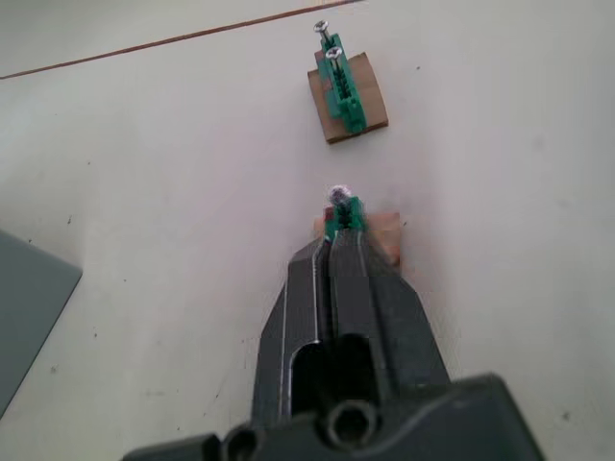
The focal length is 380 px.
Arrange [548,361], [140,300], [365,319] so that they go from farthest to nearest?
[140,300] > [548,361] > [365,319]

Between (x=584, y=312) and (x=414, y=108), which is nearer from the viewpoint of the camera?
(x=584, y=312)

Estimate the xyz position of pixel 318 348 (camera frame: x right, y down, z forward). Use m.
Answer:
(0.002, 0.020, 0.064)

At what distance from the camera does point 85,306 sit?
135 mm

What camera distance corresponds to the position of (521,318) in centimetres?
10.0

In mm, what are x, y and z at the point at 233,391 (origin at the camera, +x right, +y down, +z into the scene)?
(-21, 46, 105)

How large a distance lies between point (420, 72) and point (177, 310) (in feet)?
0.423

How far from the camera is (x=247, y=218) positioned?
13.2cm

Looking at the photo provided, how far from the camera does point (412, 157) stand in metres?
0.133

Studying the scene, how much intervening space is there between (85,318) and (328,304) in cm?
10.4

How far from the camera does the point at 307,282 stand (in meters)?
0.077

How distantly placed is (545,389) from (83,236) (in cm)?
16.6

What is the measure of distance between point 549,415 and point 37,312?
162 mm

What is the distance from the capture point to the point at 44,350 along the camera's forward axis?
0.423 feet

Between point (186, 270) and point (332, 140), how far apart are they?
0.071 meters

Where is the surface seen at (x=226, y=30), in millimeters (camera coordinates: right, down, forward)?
(-42, -103, 194)

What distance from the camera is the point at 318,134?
0.145 meters

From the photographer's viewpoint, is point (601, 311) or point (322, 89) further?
point (322, 89)

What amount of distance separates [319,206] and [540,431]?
86 mm

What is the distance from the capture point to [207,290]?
0.121m

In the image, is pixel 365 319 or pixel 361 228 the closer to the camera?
pixel 365 319

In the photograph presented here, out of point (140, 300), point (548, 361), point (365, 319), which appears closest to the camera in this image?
point (365, 319)

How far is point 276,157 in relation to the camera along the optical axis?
0.143m
